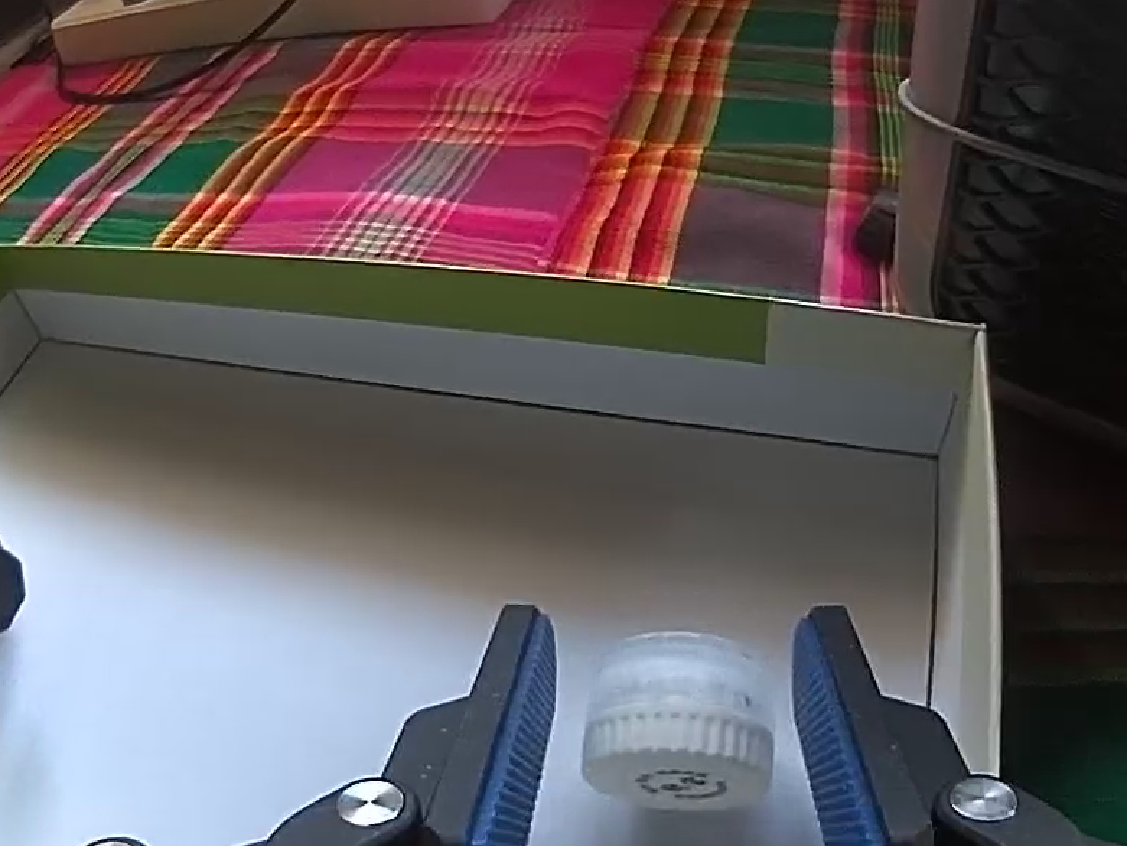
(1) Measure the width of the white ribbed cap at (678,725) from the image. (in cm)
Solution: 2.5 centimeters
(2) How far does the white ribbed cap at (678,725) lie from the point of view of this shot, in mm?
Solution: 110 millimeters
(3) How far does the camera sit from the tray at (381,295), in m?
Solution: 0.168 meters
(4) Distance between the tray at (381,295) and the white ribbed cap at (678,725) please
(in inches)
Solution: 4.1 inches
